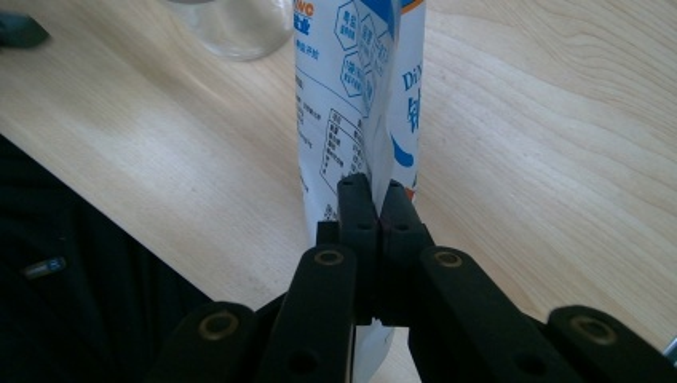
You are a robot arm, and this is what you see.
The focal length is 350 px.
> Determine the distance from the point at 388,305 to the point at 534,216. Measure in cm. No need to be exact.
19 cm
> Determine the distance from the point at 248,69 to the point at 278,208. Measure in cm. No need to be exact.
10 cm
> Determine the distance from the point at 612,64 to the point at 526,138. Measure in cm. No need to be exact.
7 cm
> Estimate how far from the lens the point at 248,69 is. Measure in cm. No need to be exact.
23 cm
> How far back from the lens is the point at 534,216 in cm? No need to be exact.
23 cm
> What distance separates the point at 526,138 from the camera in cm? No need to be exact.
23 cm
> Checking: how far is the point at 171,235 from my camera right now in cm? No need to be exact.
23 cm
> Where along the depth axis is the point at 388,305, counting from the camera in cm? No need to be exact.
8 cm
